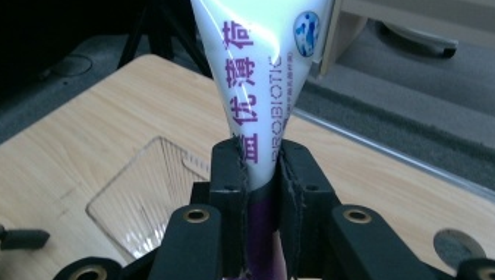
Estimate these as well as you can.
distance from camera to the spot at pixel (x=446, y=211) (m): 0.37
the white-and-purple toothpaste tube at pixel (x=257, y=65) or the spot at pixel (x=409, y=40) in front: white-and-purple toothpaste tube at pixel (x=257, y=65)
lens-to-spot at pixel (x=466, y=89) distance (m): 1.47
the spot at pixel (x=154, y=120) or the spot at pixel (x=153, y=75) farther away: spot at pixel (x=153, y=75)
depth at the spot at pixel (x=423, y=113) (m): 1.36
